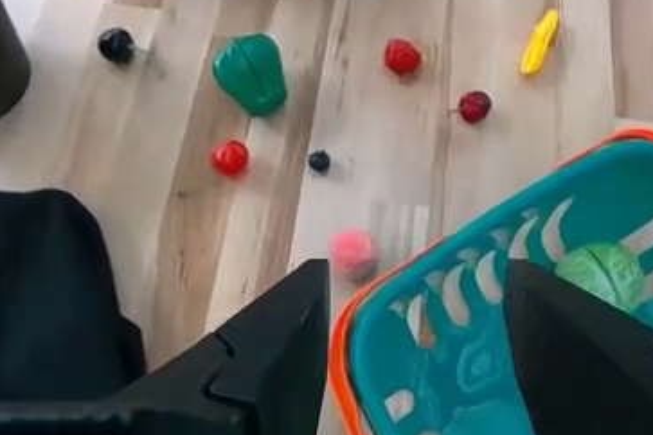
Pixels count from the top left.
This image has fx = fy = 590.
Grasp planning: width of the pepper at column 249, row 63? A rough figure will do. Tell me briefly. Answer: 52 mm
